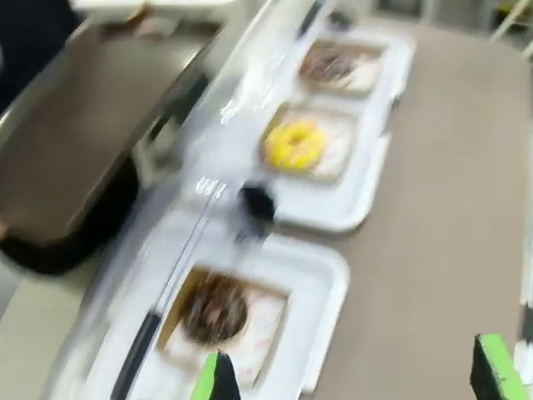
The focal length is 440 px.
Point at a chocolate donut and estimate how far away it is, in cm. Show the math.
Position in the image: (215, 305)
Edge pixels: (200, 342), (232, 279)
Size in pixels = √((232 - 200)² + (342 - 279)²) = 71 px
True size ≈ 9.1 cm
Distance = focal length · true size / size in pixels = 440 · 9.1 / 71 = 56.4 cm
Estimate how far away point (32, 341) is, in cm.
144.8
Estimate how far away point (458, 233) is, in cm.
62.1
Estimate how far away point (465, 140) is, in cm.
71.0
